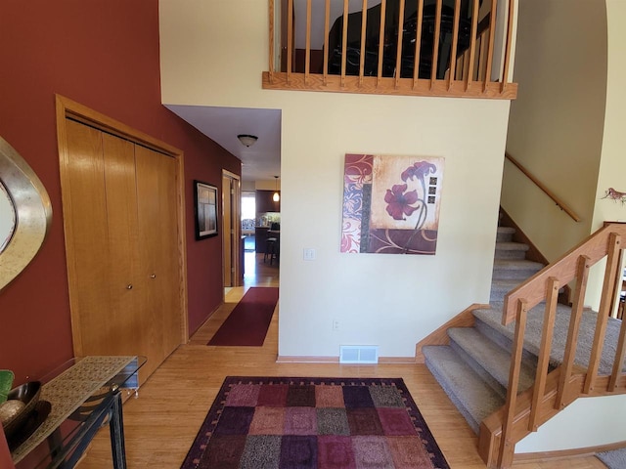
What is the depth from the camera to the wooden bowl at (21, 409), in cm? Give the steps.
Edges: (40, 381), (2, 424)
Real size across the view ≈ 23.0 cm
Size in pixels = √((40 − 2)² + (424 − 381)²) = 57 px
Focal length ≈ 250 px
Depth = focal length × real size ÷ size in pixels = 250 × 23.0 ÷ 57 = 100.9 cm
